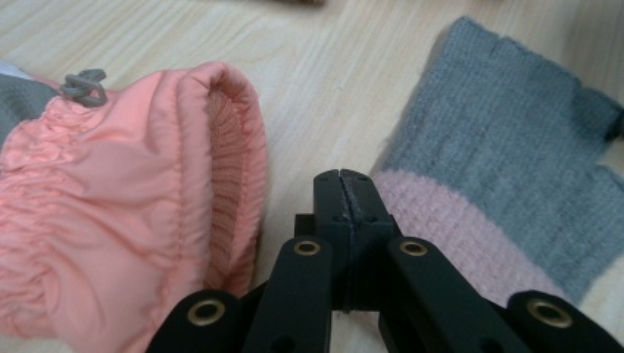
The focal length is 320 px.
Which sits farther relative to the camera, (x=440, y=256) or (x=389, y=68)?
(x=389, y=68)

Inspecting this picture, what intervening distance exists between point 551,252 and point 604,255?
0.075 ft

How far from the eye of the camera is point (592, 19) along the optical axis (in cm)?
17.9

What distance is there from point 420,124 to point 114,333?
124mm

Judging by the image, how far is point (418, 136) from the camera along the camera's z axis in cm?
13.1

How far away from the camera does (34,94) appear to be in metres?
0.101

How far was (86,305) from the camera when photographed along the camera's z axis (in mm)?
74

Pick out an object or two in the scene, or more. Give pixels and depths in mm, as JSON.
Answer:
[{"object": "pink glove", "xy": [139, 205], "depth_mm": 80}]

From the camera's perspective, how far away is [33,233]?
3.21 inches

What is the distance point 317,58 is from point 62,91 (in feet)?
0.345

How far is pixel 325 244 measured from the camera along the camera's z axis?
0.073 metres

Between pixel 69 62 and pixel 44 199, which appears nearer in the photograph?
pixel 44 199

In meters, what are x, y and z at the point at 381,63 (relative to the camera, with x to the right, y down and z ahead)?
(0.035, -0.057, 0.160)

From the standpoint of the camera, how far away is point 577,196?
0.129m

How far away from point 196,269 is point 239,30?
129 millimetres

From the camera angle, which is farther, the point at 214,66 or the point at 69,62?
the point at 69,62

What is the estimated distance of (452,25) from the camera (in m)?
0.161

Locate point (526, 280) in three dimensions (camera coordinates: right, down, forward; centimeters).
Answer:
(7.3, 3.6, 10.9)
